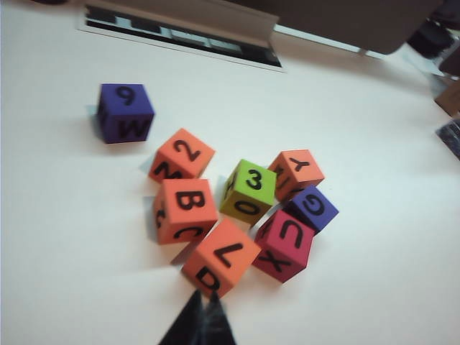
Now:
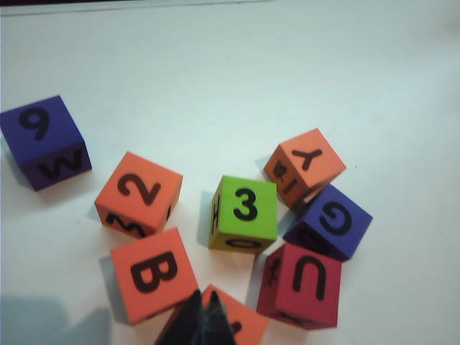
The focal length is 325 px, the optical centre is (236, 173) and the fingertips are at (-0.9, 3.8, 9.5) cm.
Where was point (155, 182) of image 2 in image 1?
[197, 149]
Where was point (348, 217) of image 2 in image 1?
[322, 206]
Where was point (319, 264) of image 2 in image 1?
[299, 228]
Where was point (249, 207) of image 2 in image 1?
[256, 181]
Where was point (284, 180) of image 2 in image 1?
[280, 179]
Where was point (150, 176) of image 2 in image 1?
[194, 146]
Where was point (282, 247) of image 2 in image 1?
[275, 213]
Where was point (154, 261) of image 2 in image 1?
[191, 193]
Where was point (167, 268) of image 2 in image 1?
[198, 200]
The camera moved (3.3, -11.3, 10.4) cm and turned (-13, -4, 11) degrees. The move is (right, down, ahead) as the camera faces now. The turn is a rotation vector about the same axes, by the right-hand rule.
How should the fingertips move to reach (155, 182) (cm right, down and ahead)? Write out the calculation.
Same point in image 1: (197, 149)
Lens distortion: small
Without the rotation = (197, 149) rotated by (13, 4, -11) degrees = (207, 79)
Shift in y = 79 − 182 = -103 px
Pixels from centre = 79 − 173 = -94 px
Depth = (focal length × move down − pixels from centre × move ahead) / shift = (325 × (-11.3) − (-94) × 10.4) / (-103) = (-3672.5 − (-977.6)) / (-103) = -2694.9 / (-103) = 26.2 cm
Right of the camera = (x − centre x) × depth / focal length = (155 − 236) × 26.2 / 325 = -6.5 cm
Down from the camera = (y − centre y) × depth / focal length = (182 − 173) × 26.2 / 325 = 0.7 cm
Offset = (right, down, depth) − fingertips = (-6.5, 0.7, 26.2) − (-0.9, 3.8, 9.5) = (-5.6, -3.1, 16.7) cm
Between the fingers? no
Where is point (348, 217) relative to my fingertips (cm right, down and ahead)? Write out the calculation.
Same point in image 1: (322, 206)
Lens distortion: small
Without the rotation = (322, 206) rotated by (13, 4, -11) degrees = (345, 112)
Shift in y = 112 − 217 = -105 px
Pixels from centre = 112 − 173 = -61 px
Depth = (focal length × move down − pixels from centre × move ahead) / shift = (325 × (-11.3) − (-61) × 10.4) / (-105) = (-3672.5 − (-634.4)) / (-105) = -3038.1 / (-105) = 28.9 cm
Right of the camera = (x − centre x) × depth / focal length = (348 − 236) × 28.9 / 325 = 10.0 cm
Down from the camera = (y − centre y) × depth / focal length = (217 − 173) × 28.9 / 325 = 3.9 cm
Offset = (right, down, depth) − fingertips = (10.0, 3.9, 28.9) − (-0.9, 3.8, 9.5) = (10.9, 0.1, 19.4) cm
Between the fingers? no
